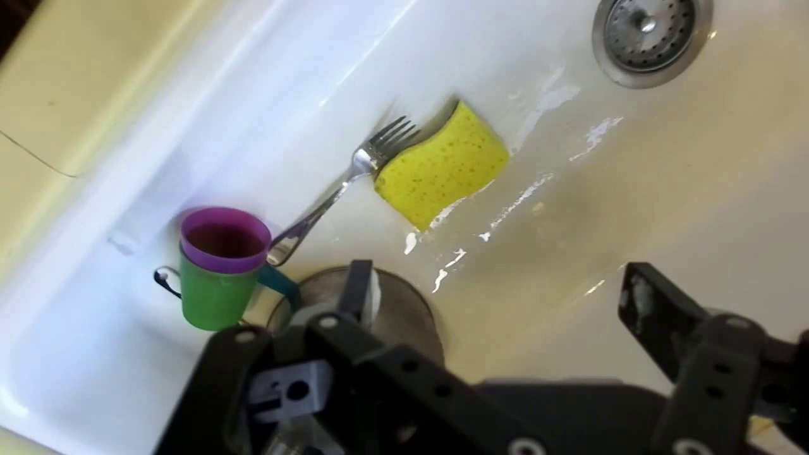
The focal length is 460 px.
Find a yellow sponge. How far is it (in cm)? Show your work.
Position in the image: (450, 165)
Opposite edges: (396, 209), (489, 129)
Apparent size = sqrt((489 - 396)**2 + (209 - 129)**2) = 123 px
Physical size ~ 11.5 cm
Depth = focal length * physical size / apparent size = 460 * 11.5 / 123 = 43.0 cm
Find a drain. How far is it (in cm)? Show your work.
Position in the image: (650, 32)
Opposite edges: (593, 44), (703, 44)
Apparent size = 703 - 593 = 110 px
Physical size ~ 10.6 cm
Depth = focal length * physical size / apparent size = 460 * 10.6 / 110 = 44.3 cm
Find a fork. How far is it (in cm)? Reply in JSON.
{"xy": [383, 146], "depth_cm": 43.7}
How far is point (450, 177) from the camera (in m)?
0.439
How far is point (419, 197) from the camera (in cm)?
44.4
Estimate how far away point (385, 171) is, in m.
0.432
